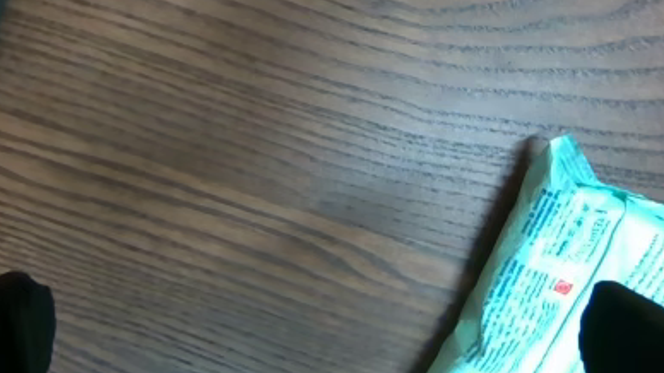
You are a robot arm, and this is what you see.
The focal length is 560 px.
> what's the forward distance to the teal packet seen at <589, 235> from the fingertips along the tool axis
7.4 centimetres in the pointing direction.
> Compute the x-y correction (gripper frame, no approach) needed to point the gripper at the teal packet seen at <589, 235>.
Shift 9.2 centimetres to the right and 4.5 centimetres down.
